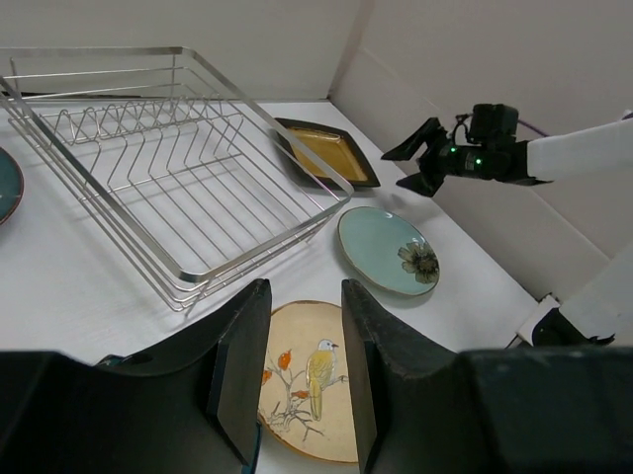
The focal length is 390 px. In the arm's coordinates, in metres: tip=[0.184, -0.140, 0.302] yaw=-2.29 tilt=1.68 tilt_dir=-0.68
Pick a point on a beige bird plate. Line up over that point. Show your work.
Beige bird plate: at (304, 399)
Spot straight below the gripper: below the picture
Error right in the picture ≈ 0.112 m
Error up in the picture ≈ 0.093 m
Picture right, in the arm's axes = (cos(yaw), sin(yaw)) = (cos(-2.29), sin(-2.29)) = (-0.659, -0.752)
Picture up, in the arm's axes = (-sin(yaw), cos(yaw)) = (0.752, -0.659)
Move = error right · picture right + error up · picture up = 0.112 · (-0.659, -0.752) + 0.093 · (0.752, -0.659) = (-0.004, -0.146) m
Goal = tip + move = (0.184, -0.140) + (-0.004, -0.146) = (0.180, -0.286) m
Length of the move = √((-0.004)² + (-0.146)²) = 0.146 m
Lined up before moving (within 0.02 m)? 0.146 ≥ 0.02, so no
